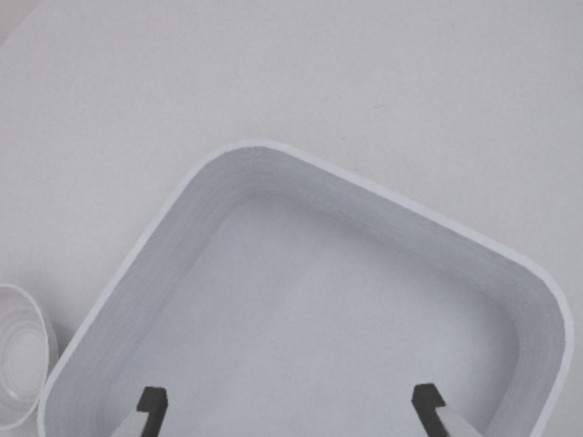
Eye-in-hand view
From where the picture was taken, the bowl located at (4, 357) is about 32.2 cm away.
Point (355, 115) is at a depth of 37.6 cm.
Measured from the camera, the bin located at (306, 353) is 29.3 cm away.
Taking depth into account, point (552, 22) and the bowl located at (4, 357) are 73.9 cm apart.
